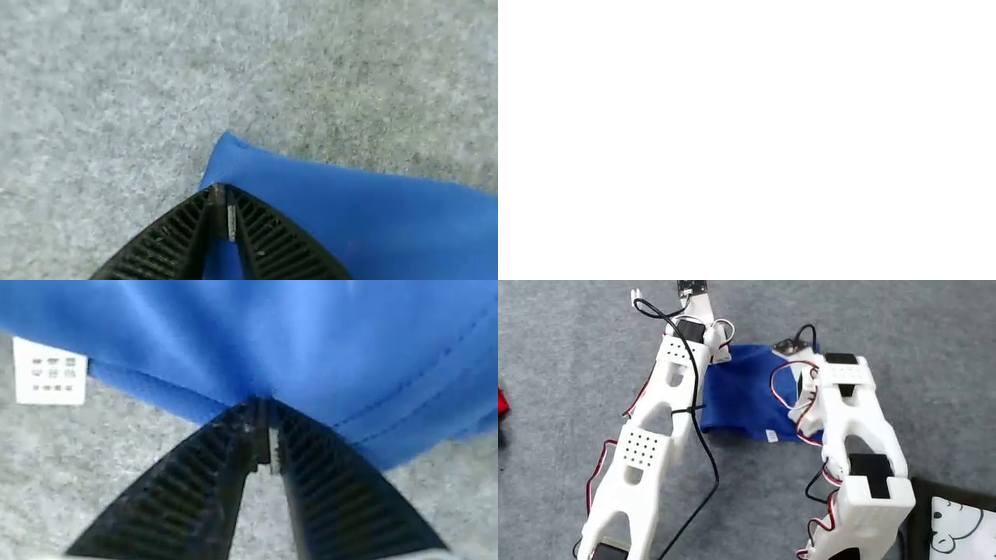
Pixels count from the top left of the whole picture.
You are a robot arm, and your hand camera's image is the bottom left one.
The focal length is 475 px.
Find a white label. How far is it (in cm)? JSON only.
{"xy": [51, 371], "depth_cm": 13.0}
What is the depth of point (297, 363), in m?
0.118
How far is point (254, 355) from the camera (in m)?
0.120
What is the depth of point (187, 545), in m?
0.085
